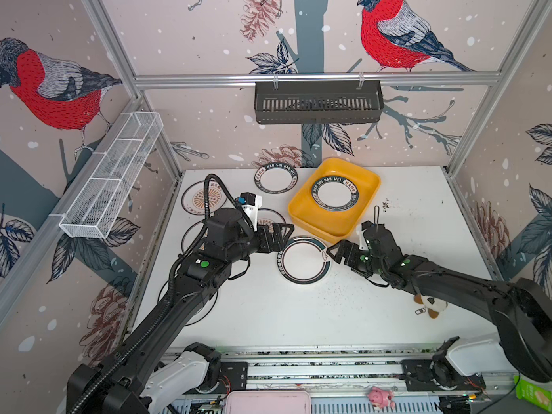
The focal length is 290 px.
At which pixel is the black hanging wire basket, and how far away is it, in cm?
(360, 102), 95.2 cm
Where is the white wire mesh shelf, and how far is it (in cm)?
(107, 174), 78.3 cm
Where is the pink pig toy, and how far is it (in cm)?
(379, 399), 68.8 cm
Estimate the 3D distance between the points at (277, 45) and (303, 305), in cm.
80.4
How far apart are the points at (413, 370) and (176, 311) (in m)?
0.624
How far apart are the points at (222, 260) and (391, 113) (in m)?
0.824
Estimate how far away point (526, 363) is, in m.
0.440
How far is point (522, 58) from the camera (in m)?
0.873
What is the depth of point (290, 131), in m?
1.127
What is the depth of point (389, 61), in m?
0.934
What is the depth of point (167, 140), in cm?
113.7
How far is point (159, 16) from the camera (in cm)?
81.3
